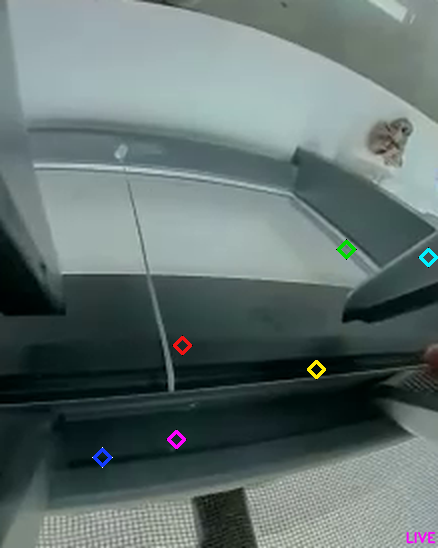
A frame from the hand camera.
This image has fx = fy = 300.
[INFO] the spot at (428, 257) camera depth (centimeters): 11
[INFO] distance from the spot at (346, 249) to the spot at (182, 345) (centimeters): 61
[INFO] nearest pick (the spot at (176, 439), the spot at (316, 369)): spot at (176, 439)
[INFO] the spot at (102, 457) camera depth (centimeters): 9
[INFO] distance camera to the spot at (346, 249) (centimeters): 65
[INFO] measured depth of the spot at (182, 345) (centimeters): 13
